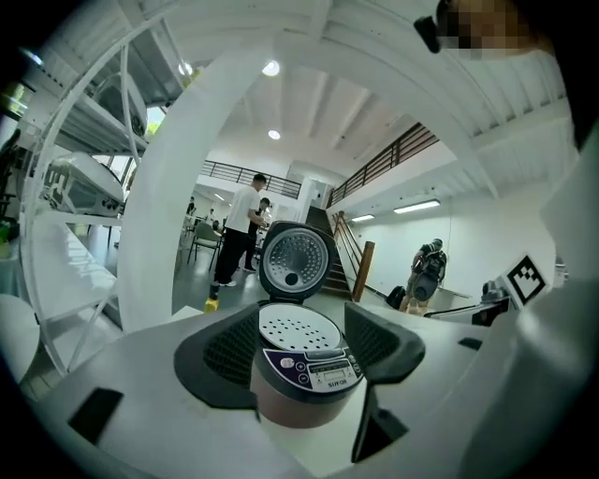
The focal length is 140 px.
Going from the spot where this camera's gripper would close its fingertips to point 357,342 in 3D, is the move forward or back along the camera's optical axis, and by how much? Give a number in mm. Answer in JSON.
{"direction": "back", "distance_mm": 41}

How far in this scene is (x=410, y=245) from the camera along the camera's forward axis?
2.938 meters

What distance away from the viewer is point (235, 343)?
0.061 m

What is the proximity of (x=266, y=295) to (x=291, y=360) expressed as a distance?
6.723 feet

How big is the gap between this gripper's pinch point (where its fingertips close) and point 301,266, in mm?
388

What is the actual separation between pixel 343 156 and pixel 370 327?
7242 millimetres

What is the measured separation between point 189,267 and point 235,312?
2.753m

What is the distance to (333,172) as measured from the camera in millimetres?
6151

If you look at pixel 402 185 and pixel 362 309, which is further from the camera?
pixel 402 185

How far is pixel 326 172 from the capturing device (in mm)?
6163

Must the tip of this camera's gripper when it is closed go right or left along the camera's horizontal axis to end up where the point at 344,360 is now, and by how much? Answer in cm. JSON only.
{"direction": "right", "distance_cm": 7.1}

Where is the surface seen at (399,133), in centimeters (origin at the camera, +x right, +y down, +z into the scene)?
(304.4, -331.5, 332.6)

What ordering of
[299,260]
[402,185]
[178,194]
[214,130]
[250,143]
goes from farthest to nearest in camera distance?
[250,143], [402,185], [214,130], [178,194], [299,260]

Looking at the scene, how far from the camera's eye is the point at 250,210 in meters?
1.890

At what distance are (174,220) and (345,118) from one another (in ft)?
19.160

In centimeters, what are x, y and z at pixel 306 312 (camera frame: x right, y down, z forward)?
(1.3, 25.6, 44.6)

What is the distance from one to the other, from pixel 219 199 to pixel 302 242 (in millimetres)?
6069

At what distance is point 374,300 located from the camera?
2958 millimetres

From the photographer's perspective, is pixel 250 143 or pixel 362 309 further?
pixel 250 143

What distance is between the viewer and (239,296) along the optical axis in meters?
1.750

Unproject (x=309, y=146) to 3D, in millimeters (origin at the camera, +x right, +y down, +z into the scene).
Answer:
(291, -4086, 5640)

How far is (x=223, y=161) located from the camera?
17.603 feet

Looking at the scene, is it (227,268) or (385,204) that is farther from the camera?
(385,204)

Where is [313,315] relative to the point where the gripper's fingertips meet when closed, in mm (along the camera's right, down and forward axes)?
(26, 208, 327)

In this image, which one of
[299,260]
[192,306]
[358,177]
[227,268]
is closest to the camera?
[299,260]

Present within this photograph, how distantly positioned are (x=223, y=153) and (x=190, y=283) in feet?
19.973

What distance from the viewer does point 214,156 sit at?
5247 mm
